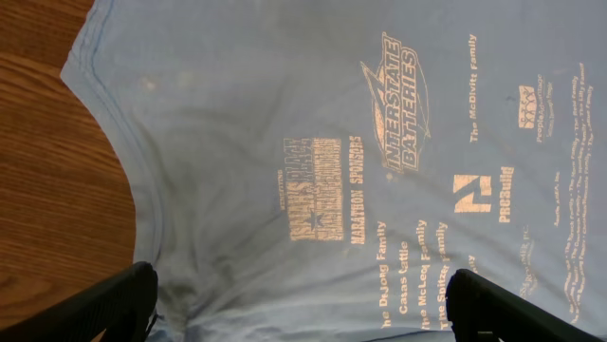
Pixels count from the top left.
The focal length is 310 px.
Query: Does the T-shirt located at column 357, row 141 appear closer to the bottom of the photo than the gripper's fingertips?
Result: No.
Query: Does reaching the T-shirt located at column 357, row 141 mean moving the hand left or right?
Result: Right.
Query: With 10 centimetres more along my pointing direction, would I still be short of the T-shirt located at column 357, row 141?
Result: Yes.
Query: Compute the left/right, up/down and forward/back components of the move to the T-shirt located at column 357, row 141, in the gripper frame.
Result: Right by 4.5 centimetres, down by 2.2 centimetres, forward by 18.3 centimetres.
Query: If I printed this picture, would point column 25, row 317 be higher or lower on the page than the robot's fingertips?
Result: Lower.
